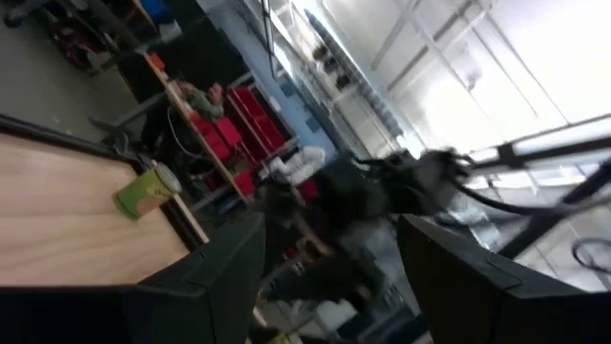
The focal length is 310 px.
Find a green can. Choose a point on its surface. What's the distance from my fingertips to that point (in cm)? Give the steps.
Where the fingertips would meet: at (336, 229), depth ≈ 11.0 cm
Green can: at (154, 187), depth ≈ 57.2 cm
Ahead = object depth - fingertip depth = 57.2 - 11.0 = 46.2 cm
Right of the fingertips ≈ -29.5 cm
Down from the fingertips ≈ 0.5 cm
Distance = sqrt(ahead^2 + right^2 + down^2) = sqrt(46.2^2 + (-29.5)^2 + 0.5^2) = 54.8 cm
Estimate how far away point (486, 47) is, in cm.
248.1
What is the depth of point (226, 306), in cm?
6.9
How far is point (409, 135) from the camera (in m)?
3.914
